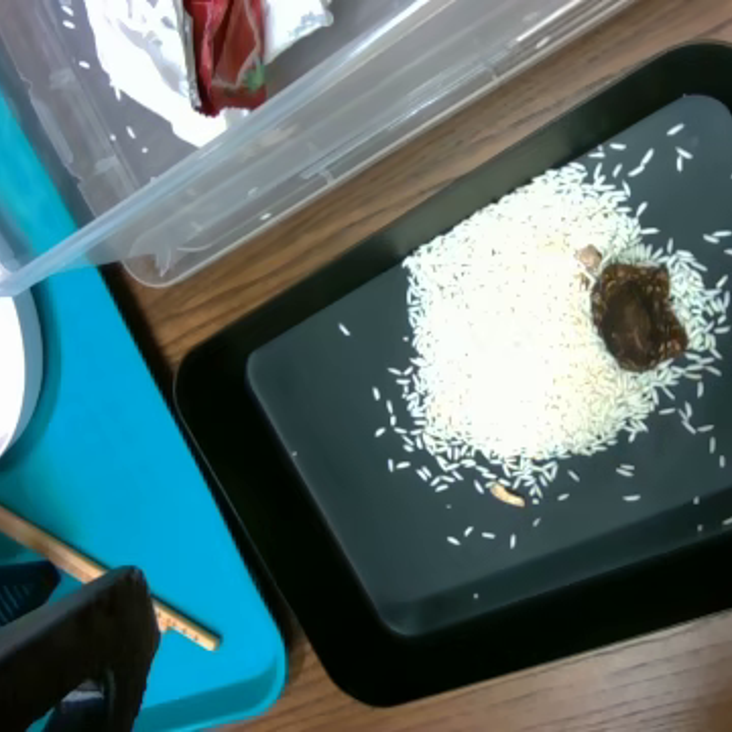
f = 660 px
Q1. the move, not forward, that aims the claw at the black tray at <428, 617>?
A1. left by 2.0 cm, down by 18.3 cm

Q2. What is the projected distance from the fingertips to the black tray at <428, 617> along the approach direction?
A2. 17.7 cm

